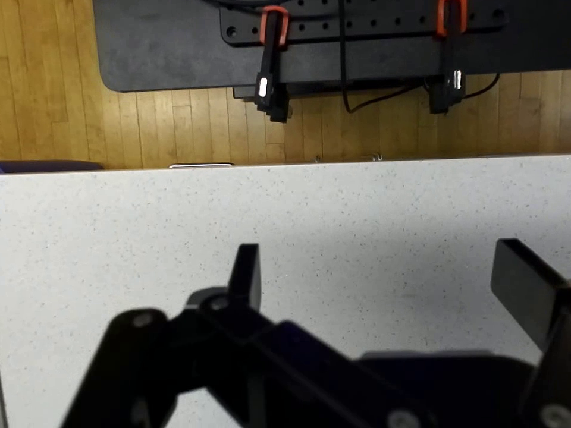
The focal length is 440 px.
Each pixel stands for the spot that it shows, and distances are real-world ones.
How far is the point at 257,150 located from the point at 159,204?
31.67 inches

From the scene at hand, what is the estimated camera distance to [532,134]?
1.221m

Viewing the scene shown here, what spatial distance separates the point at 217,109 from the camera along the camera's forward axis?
1.294 m

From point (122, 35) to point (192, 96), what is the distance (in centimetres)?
83.7

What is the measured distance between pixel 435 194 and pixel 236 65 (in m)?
0.262

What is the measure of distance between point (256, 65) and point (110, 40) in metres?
0.163

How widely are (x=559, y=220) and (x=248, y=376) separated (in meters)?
0.494

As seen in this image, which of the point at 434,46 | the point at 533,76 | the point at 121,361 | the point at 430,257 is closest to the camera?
the point at 121,361

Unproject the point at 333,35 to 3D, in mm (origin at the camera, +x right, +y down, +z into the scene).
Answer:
(50, -187, 455)

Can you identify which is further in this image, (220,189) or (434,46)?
(220,189)

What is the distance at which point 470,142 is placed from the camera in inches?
48.70

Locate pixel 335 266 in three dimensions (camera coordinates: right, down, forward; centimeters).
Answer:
(5.8, 6.1, 51.0)

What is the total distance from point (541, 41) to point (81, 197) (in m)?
0.537

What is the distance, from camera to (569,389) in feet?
0.247

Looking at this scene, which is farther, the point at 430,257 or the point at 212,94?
the point at 212,94

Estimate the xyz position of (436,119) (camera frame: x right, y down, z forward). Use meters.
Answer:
(0.431, -0.270, 1.234)

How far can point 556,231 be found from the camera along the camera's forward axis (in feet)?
1.579

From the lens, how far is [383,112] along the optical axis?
4.081 ft

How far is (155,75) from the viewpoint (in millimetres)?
487

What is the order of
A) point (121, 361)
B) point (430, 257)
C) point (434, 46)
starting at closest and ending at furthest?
1. point (121, 361)
2. point (434, 46)
3. point (430, 257)

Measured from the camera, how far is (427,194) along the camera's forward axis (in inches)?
19.21

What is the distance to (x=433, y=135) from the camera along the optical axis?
1.242 m

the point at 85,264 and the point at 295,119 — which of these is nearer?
the point at 85,264
